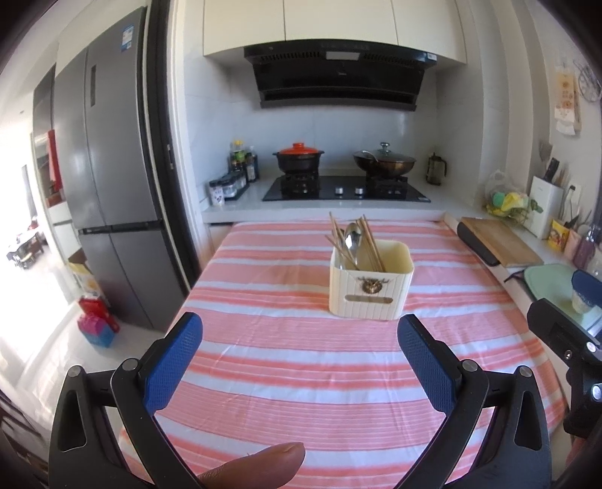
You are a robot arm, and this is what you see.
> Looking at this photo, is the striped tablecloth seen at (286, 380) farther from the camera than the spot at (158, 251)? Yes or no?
no
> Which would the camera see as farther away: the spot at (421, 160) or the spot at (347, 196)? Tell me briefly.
The spot at (421, 160).
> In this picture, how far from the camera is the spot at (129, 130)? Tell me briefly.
About 67.7 cm from the camera.
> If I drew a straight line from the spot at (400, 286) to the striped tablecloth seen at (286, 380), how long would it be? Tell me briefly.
Close to 26.7 cm.
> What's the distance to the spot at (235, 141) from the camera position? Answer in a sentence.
It's roughly 119.7 cm from the lens.
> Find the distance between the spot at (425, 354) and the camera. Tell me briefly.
Looks like 7.8 cm.
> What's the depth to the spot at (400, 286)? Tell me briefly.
Estimated at 40.4 cm.
